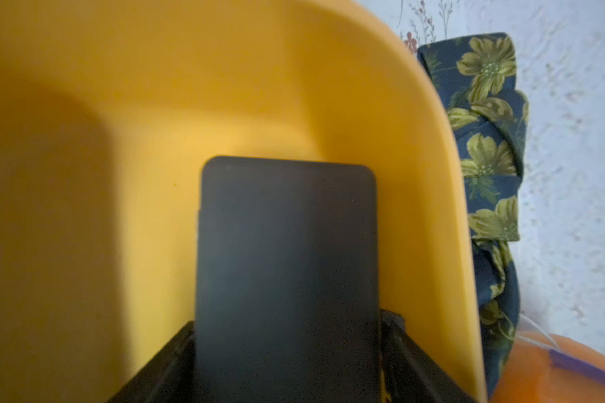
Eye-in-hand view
1. sideways offset the black pencil case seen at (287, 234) vs gripper
(Unit: mm) Roughly is fine.
2 millimeters left
2. what's the side-to-side gap from the fingers to the orange plush
(Unit: mm) Roughly is fine.
132 millimeters right
3. The folded floral cloth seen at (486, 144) sideways from the fingers: how far? (Unit: mm) Roughly is fine.
116 millimeters right
4. What's the planar correction from the current tool axis to the yellow tub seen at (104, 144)? (Unit: mm) Roughly is fine.
69 millimeters left / 68 millimeters up
5. How much do I need to move up or down, in my own frame, to center the gripper on the folded floral cloth? (Unit: mm) Roughly is fine.
55 millimeters up
6. wrist view, how much up or down to line the jaws with the orange plush? (Unit: mm) Roughly is fine.
40 millimeters down
7. From the fingertips, how far forward (along the gripper axis) is the yellow tub? (Unit: mm) Roughly is fine.
23 millimeters
